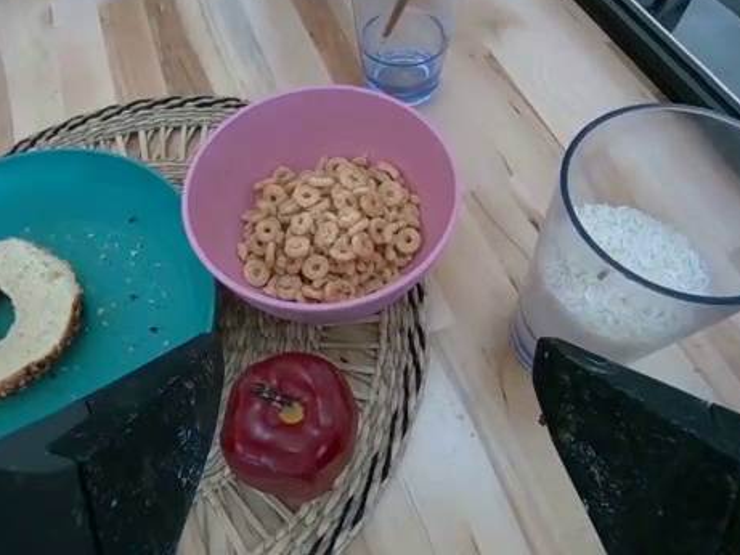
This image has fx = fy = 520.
What's the camera's distance to the handle at pixel column 402, row 2? Tell me briefly. Estimated at 0.334 m.
Is the gap between the fingertips and the dark red fruit at pixel column 288, row 422 smaller than 0.06 m? no
Is moving up or moving down in the wrist cam view what aims the gripper at the handle at pixel column 402, row 2? Tell me briefly. Looks like up.
The handle at pixel column 402, row 2 - right of the hand or not? yes
